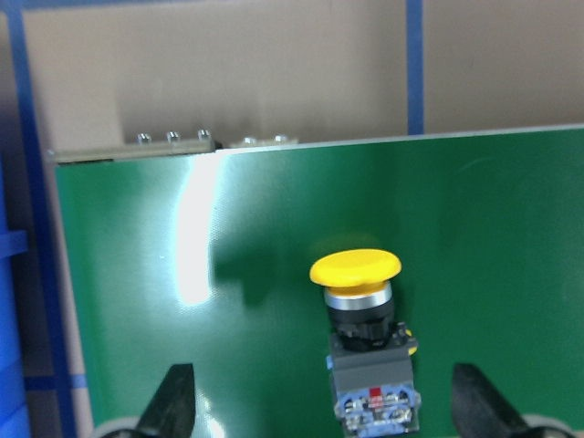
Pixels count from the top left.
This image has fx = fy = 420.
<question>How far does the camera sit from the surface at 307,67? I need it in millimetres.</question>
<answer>281 mm</answer>
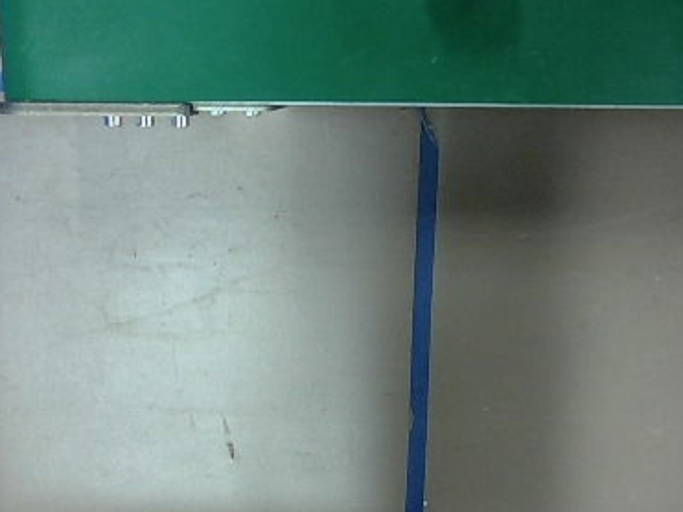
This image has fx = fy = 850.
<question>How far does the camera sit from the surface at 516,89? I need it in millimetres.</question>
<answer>369 mm</answer>
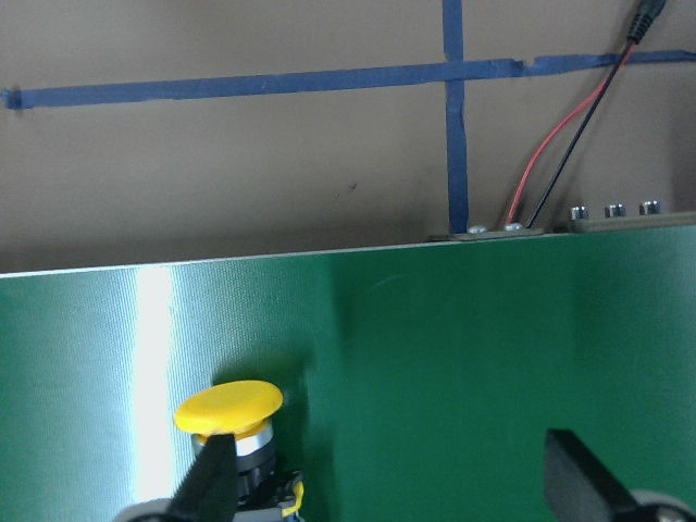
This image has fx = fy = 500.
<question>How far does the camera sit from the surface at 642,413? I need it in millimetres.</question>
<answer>199 mm</answer>
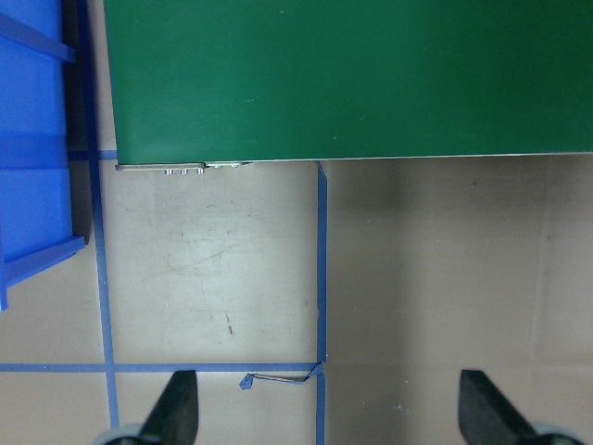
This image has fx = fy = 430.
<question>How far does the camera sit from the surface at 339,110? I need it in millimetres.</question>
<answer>379 mm</answer>
